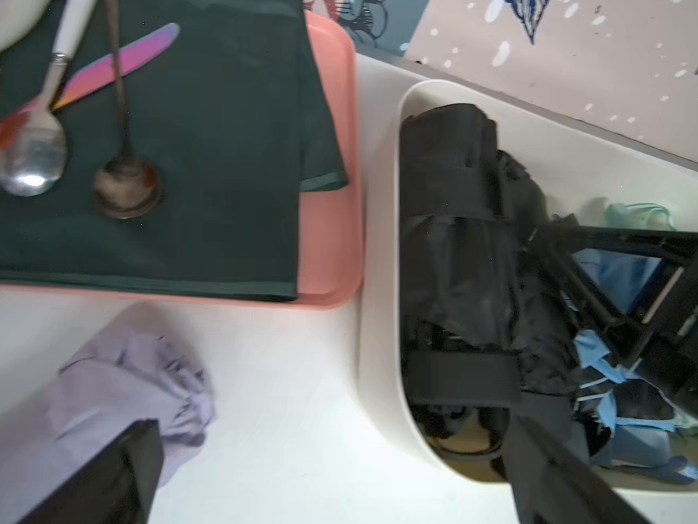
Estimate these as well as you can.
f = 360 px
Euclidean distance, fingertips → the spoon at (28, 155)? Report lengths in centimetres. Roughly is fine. 25
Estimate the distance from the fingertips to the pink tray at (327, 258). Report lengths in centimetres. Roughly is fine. 18
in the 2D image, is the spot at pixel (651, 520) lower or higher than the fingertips lower
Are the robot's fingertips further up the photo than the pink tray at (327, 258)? no
